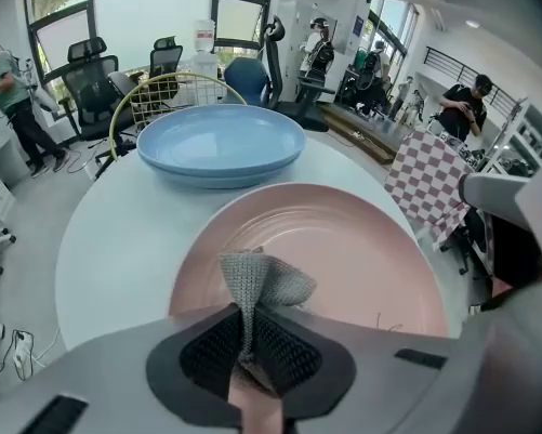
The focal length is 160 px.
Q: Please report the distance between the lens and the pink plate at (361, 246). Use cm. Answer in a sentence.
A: The distance between the lens and the pink plate at (361, 246) is 18.3 centimeters.
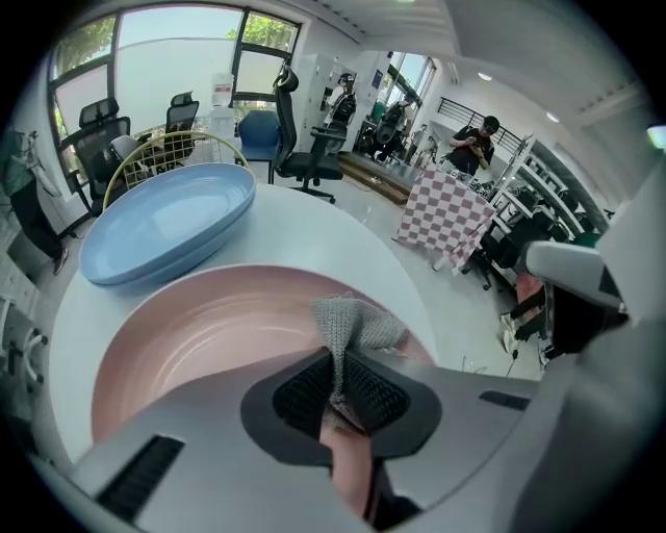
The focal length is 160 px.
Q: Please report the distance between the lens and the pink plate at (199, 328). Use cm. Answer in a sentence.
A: The distance between the lens and the pink plate at (199, 328) is 10.1 centimeters.
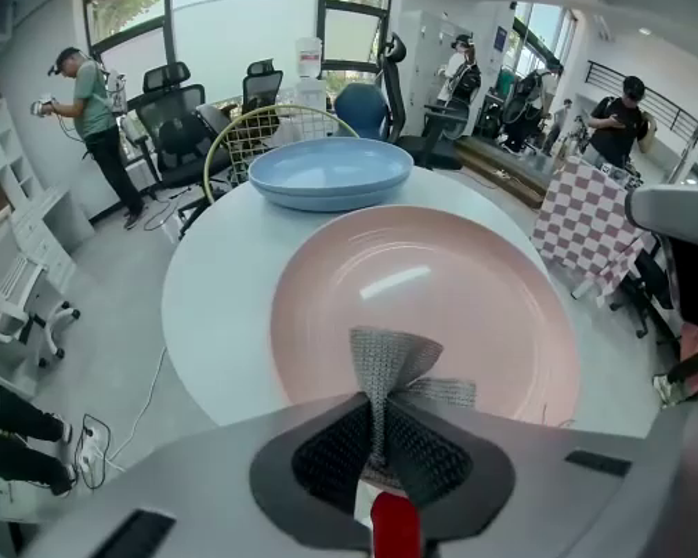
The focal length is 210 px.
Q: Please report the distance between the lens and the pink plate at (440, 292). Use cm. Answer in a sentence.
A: The distance between the lens and the pink plate at (440, 292) is 19.2 centimeters.
